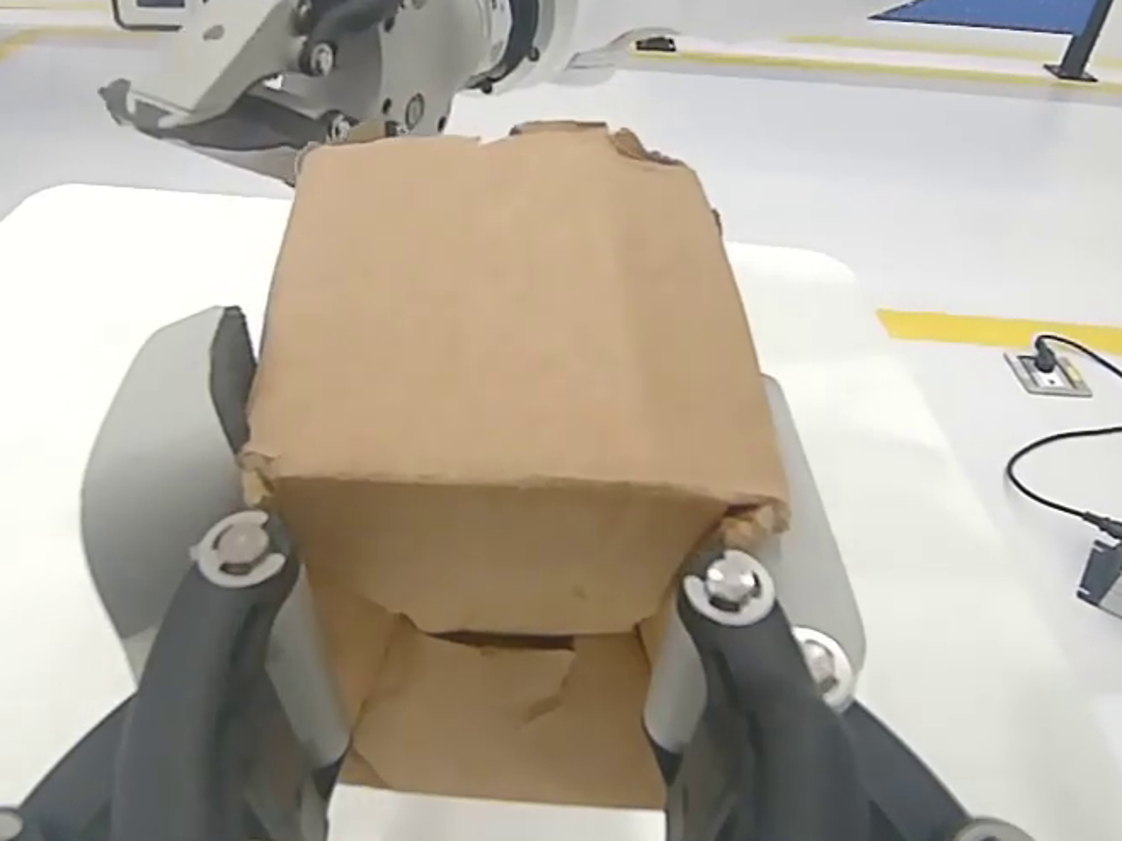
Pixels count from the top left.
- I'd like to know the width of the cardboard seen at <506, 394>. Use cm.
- Close to 6 centimetres.
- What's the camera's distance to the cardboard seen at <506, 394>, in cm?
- Looks like 10 centimetres.
